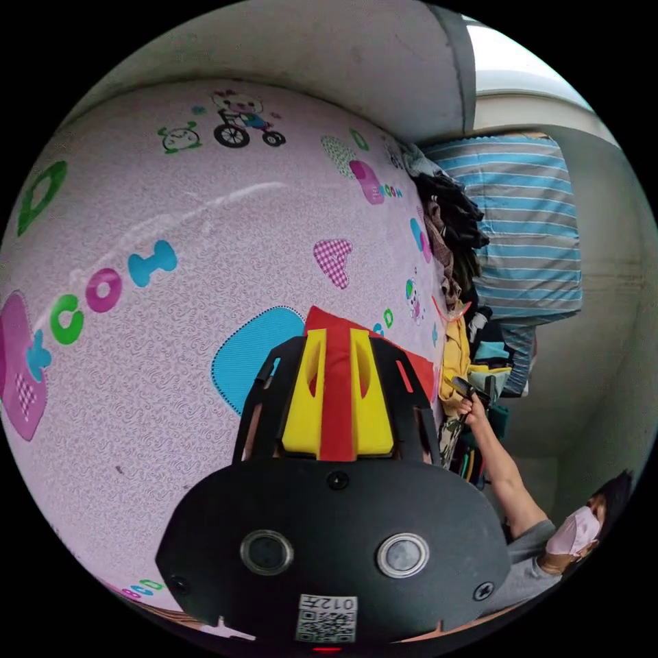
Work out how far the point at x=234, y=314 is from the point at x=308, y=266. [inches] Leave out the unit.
4.5
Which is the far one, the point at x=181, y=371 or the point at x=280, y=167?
point at x=280, y=167
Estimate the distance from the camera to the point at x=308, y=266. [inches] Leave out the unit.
9.4
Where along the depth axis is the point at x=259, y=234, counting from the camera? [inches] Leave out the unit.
7.5
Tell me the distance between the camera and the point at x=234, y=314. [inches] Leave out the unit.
6.8
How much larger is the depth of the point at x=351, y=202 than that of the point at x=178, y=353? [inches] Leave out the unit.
6.9
